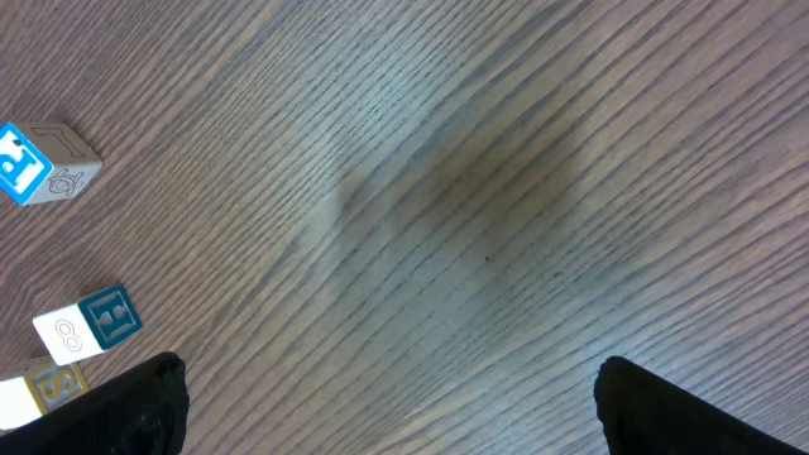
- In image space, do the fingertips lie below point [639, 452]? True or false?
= false
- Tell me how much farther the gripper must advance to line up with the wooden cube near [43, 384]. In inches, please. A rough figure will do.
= 4
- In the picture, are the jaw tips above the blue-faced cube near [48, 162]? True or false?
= false
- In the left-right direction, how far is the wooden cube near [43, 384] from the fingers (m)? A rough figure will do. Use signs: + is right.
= -0.21
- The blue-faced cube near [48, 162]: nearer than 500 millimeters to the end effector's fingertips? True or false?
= true
